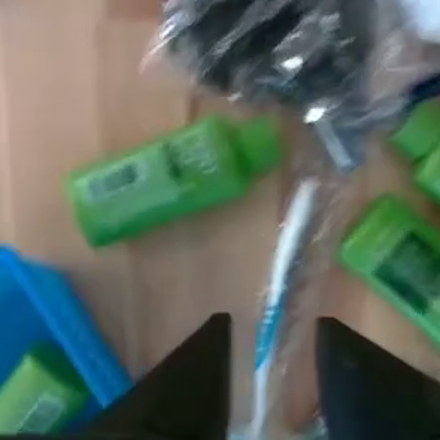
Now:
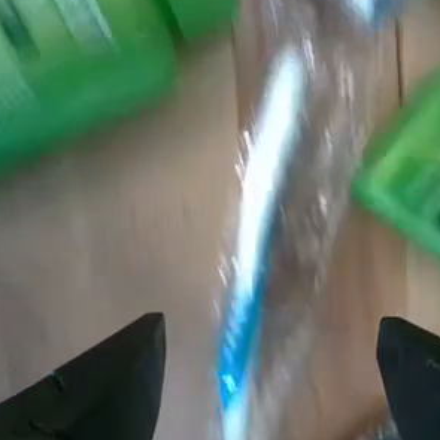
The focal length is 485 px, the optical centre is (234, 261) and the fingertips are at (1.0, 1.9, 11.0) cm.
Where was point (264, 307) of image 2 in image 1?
[282, 312]
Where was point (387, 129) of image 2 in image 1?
[352, 224]
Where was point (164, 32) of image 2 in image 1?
[238, 170]
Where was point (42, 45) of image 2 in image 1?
[186, 178]
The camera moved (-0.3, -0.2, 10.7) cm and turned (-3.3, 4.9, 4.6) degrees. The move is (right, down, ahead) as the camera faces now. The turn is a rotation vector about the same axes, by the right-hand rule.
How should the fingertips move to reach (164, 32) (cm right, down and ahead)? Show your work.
Same point in image 1: (238, 170)
Lens distortion: small
With the camera's turn undone = (238, 170) rotated by (3.3, -4.9, -4.6) degrees = (188, 142)
Parallax in y = 142 − 32 = 110 px
Pixels from centre = 142 − 261 = -119 px
Depth = (focal length × move down − pixels from centre × move ahead) / parallax = (485 × (-0.2) − (-119) × 10.7) / 110 = (-97 − (-1273.3)) / 110 = 1176.3 / 110 = 10.7 cm
Right of the camera = (x − centre x) × depth / focal length = (164 − 234) × 10.7 / 485 = -1.5 cm
Down from the camera = (y − centre y) × depth / focal length = (32 − 261) × 10.7 / 485 = -5.1 cm
Offset = (right, down, depth) − fingertips = (-1.5, -5.1, 10.7) − (1.0, 1.9, 11.0) = (-2.5, -7.0, -0.3) cm
If I closed now, would that point be between the fingertips? no
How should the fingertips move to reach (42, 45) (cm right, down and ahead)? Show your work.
Same point in image 1: (186, 178)
Lens distortion: small
With the camera's turn undone = (186, 178) rotated by (3.3, -4.9, -4.6) degrees = (135, 154)
Parallax in y = 154 − 45 = 109 px
Pixels from centre = 154 − 261 = -107 px
Depth = (focal length × move down − pixels from centre × move ahead) / parallax = (485 × (-0.2) − (-107) × 10.7) / 109 = (-97 − (-1144.9)) / 109 = 1047.9 / 109 = 9.6 cm
Right of the camera = (x − centre x) × depth / focal length = (42 − 234) × 9.6 / 485 = -3.8 cm
Down from the camera = (y − centre y) × depth / focal length = (45 − 261) × 9.6 / 485 = -4.3 cm
Offset = (right, down, depth) − fingertips = (-3.8, -4.3, 9.6) − (1.0, 1.9, 11.0) = (-4.8, -6.2, -1.4) cm
If I closed now, would that point be between the fingertips? no
